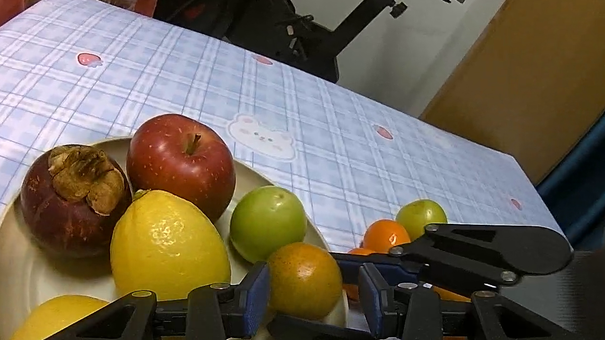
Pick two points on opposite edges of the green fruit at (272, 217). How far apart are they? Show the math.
Physical span ≈ 4.6 cm
Opposite edges: (230, 240), (300, 202)
Apparent span = √((300 − 230)² + (240 − 202)²) = 80 px
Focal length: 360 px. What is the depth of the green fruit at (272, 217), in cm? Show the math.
Depth = focal length × physical span / apparent span = 360 × 4.6 / 80 = 20.7 cm
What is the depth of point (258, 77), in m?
0.395
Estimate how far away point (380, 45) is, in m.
1.250
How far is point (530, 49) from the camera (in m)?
0.581
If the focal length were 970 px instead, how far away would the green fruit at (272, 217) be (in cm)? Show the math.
Depth = focal length × physical span / apparent span = 970 × 4.6 / 80 = 55.8 cm
